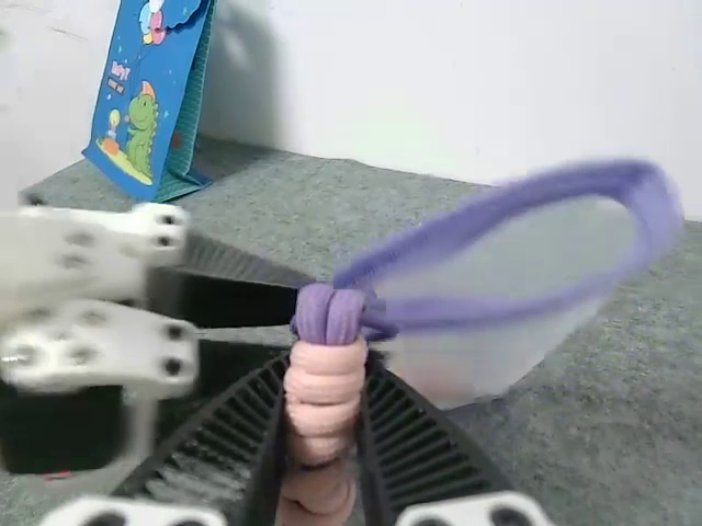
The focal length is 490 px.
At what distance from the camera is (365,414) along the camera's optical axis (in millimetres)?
104

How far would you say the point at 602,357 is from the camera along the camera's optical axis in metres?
0.35

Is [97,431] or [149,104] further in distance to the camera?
[149,104]

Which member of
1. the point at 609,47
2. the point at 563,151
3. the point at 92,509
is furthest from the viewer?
the point at 563,151

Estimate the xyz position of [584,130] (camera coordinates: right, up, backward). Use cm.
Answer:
(21.5, 12.9, -48.0)

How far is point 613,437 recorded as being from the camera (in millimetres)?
305

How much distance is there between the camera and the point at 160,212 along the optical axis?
0.502 ft

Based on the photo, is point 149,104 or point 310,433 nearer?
point 310,433

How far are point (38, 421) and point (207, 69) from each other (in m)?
0.63

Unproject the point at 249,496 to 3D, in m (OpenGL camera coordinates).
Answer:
(-0.018, -0.037, -0.078)

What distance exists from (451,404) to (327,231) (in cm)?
24.2

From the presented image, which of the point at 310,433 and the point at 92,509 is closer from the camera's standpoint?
the point at 92,509

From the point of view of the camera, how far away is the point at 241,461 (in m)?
0.09

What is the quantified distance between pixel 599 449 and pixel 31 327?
305 mm

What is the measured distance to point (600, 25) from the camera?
42.6cm

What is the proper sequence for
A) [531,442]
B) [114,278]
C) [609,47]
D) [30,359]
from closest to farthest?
[30,359] → [114,278] → [531,442] → [609,47]

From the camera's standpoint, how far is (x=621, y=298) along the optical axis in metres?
0.40

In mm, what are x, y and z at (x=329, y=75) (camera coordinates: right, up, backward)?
(-38, 220, -576)

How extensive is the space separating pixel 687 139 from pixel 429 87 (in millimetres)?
247

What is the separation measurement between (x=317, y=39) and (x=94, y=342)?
0.52 metres

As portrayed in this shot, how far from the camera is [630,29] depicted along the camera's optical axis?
0.42m

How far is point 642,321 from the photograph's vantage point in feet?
1.24

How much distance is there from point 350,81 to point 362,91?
0.02 metres
